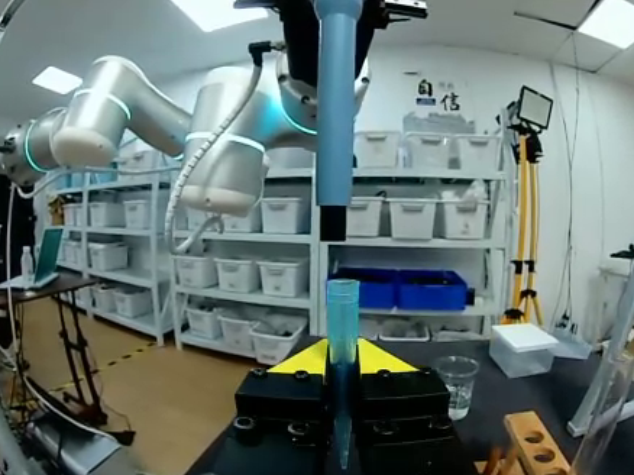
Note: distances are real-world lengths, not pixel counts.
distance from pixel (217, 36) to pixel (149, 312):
2.63 meters
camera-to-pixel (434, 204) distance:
1.62 meters
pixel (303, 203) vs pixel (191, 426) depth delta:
0.74 meters
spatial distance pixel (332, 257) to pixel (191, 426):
1.42 meters
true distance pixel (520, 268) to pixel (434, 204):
0.63 meters
